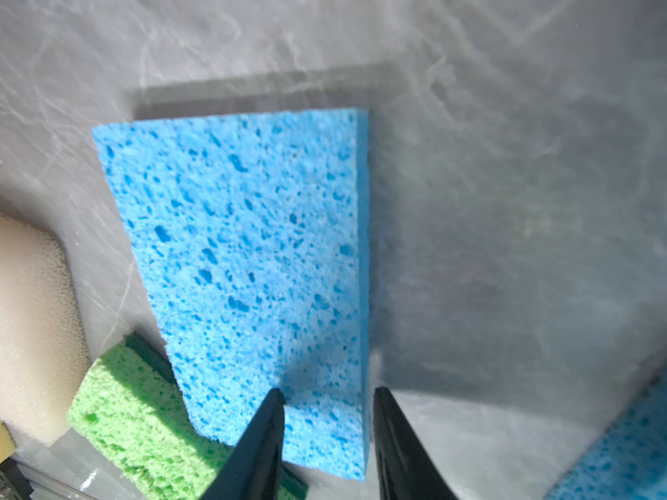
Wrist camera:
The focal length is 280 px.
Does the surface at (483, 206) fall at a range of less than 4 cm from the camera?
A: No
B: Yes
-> A
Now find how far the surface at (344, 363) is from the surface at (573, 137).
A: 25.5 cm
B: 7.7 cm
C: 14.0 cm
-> B
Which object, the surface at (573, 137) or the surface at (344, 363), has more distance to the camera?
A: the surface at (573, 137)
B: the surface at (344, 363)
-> B
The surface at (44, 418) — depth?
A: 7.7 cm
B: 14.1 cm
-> B
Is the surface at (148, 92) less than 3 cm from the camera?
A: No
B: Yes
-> A
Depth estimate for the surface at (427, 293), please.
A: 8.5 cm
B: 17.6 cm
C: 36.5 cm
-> A
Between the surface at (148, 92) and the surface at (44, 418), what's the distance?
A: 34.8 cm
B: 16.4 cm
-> B
